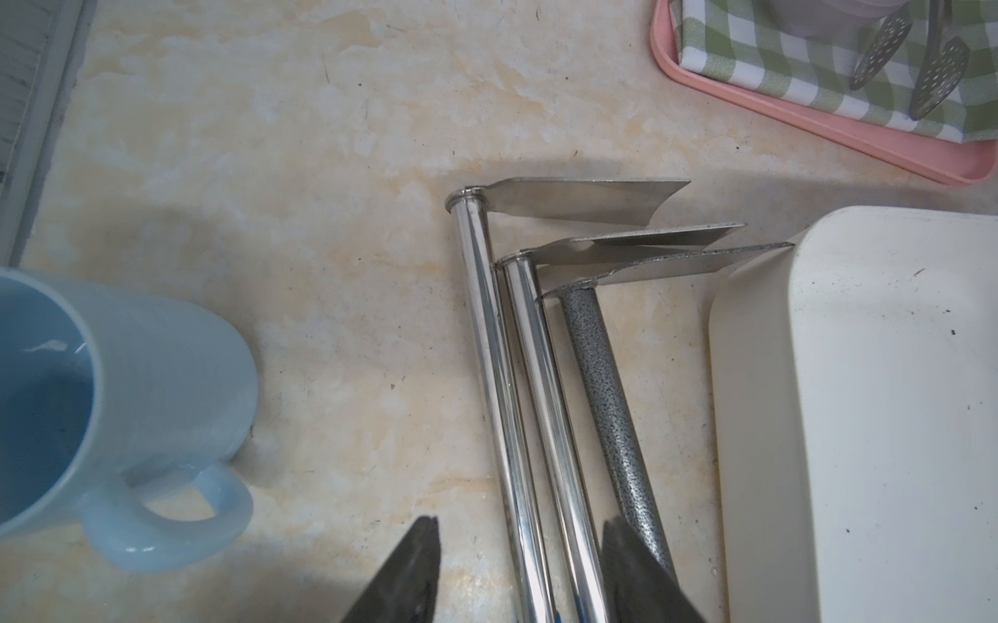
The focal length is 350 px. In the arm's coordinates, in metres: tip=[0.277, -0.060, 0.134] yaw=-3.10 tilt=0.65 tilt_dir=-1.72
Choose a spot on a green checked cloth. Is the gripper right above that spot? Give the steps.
Green checked cloth: at (733, 46)
Where the gripper would land: (477, 444)
Gap right in the image ≈ 0.185 m
Gap up in the image ≈ 0.269 m
Image right, in the arm's axes = (cos(yaw), sin(yaw)) = (cos(-3.10), sin(-3.10)) = (-0.999, -0.042)
Image up, in the arm's axes = (-sin(yaw), cos(yaw)) = (0.042, -0.999)
Move = gap right × image right + gap up × image up = 0.185 × (-0.999, -0.042) + 0.269 × (0.042, -0.999) = (-0.174, -0.277) m
Target = tip + move = (0.277, -0.060) + (-0.174, -0.277) = (0.103, -0.337) m
Distance to move = √((-0.174)² + (-0.277)²) = 0.327 m
Lined up (within 0.02 m)? 0.327 ≥ 0.02, so no
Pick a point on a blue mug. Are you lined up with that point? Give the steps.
Blue mug: at (130, 373)
Where the gripper would land: (477, 444)
Gap right in the image ≈ -0.135 m
Gap up in the image ≈ 0.038 m
Image right, in the arm's axes = (cos(yaw), sin(yaw)) = (cos(-3.10), sin(-3.10)) = (-0.999, -0.042)
Image up, in the arm's axes = (-sin(yaw), cos(yaw)) = (0.042, -0.999)
Move = gap right × image right + gap up × image up = -0.135 × (-0.999, -0.042) + 0.038 × (0.042, -0.999) = (0.136, -0.032) m
Target = tip + move = (0.277, -0.060) + (0.136, -0.032) = (0.413, -0.092) m
Distance to move = √(0.136² + (-0.032)²) = 0.140 m
Lined up (within 0.02 m)? 0.140 ≥ 0.02, so no
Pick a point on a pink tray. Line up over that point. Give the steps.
Pink tray: at (916, 152)
Where the gripper would land: (477, 444)
Gap right in the image ≈ 0.349 m
Gap up in the image ≈ 0.209 m
Image right, in the arm's axes = (cos(yaw), sin(yaw)) = (cos(-3.10), sin(-3.10)) = (-0.999, -0.042)
Image up, in the arm's axes = (-sin(yaw), cos(yaw)) = (0.042, -0.999)
Move = gap right × image right + gap up × image up = 0.349 × (-0.999, -0.042) + 0.209 × (0.042, -0.999) = (-0.340, -0.223) m
Target = tip + move = (0.277, -0.060) + (-0.340, -0.223) = (-0.063, -0.283) m
Distance to move = √((-0.340)² + (-0.223)²) = 0.407 m
Lined up before the move (within 0.02 m)? 0.407 ≥ 0.02, so no
